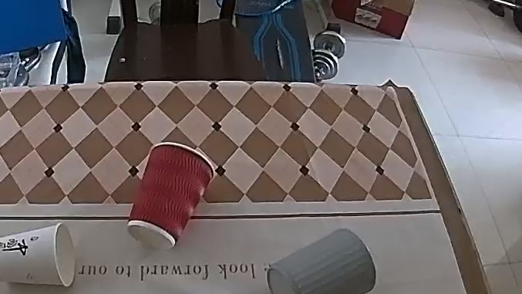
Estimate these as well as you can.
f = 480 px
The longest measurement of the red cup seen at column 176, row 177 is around 12.8 centimeters.
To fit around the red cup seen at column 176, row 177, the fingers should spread 7.4 centimeters.
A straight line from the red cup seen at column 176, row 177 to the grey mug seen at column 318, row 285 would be 21.0 centimeters long.
